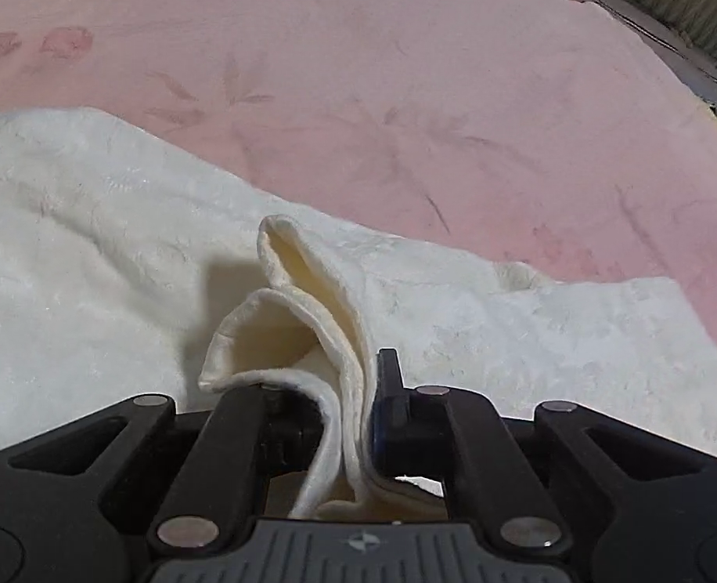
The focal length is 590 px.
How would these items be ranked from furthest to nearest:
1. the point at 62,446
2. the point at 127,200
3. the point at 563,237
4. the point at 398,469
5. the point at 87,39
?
the point at 563,237, the point at 87,39, the point at 127,200, the point at 398,469, the point at 62,446

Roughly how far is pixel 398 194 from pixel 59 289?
6.46 inches

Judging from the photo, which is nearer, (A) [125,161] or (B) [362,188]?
(A) [125,161]

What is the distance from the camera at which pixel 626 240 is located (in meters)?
0.344

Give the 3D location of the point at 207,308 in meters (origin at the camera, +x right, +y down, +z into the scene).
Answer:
(-0.040, 0.005, 0.152)

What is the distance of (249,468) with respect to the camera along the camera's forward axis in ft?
0.258

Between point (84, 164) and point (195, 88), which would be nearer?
point (84, 164)

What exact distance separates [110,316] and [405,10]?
35.2 cm

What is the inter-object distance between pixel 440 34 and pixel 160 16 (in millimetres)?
222

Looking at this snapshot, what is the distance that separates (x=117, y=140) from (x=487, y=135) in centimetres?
23.6

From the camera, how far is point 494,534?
2.56 inches

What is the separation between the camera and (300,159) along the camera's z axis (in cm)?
24.5

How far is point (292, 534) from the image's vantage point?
0.213 ft

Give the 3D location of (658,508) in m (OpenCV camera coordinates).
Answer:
(0.039, 0.029, 0.066)

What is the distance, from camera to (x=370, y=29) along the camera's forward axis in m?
0.354

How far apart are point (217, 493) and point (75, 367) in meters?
0.071

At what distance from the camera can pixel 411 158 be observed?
28.2 cm

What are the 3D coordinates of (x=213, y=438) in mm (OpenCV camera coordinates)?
(-22, 23, 86)

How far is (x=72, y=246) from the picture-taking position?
0.131 metres

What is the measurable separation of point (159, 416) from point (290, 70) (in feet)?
0.769

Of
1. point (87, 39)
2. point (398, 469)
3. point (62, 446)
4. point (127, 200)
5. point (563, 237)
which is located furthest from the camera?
point (563, 237)

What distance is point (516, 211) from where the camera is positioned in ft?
0.976
